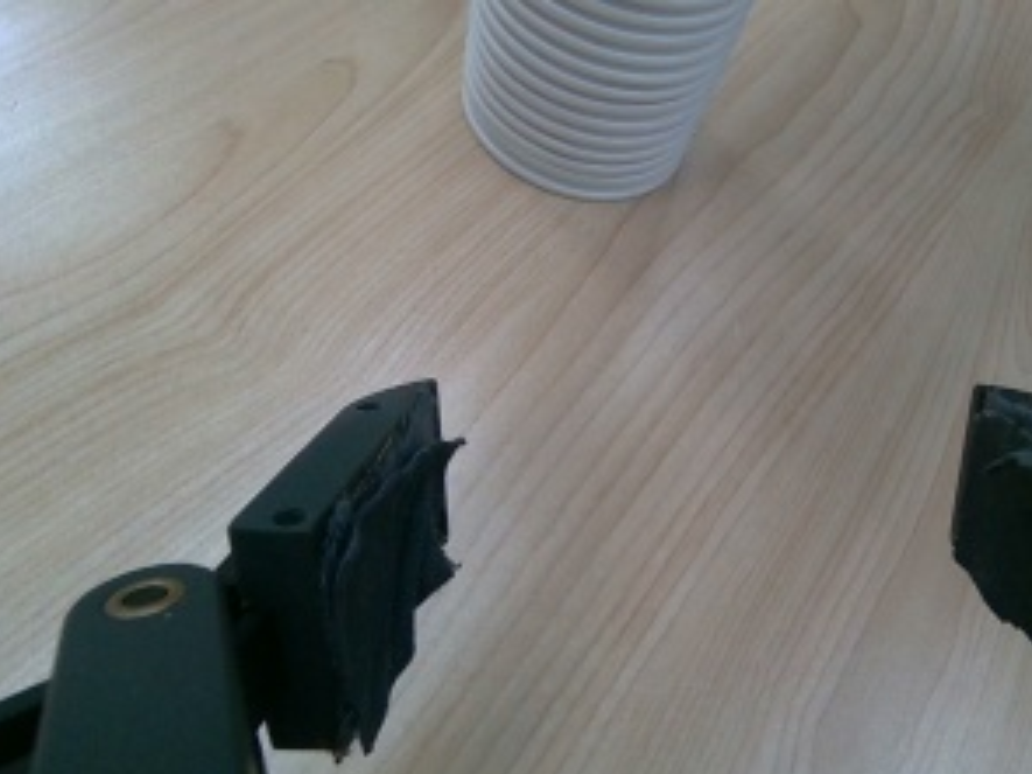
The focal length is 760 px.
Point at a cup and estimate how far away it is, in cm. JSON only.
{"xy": [592, 78], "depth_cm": 19.2}
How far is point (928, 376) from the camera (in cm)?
23.0
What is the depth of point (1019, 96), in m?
0.313
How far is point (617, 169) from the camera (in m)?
0.218
